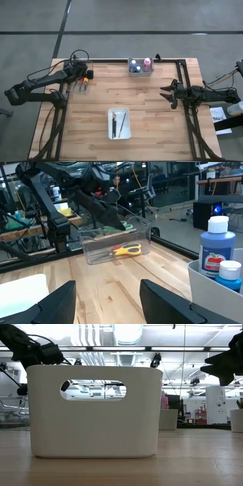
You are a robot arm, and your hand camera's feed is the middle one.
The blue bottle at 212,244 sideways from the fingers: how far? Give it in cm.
18.1 cm to the right.
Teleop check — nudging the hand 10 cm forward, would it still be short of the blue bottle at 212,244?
Yes.
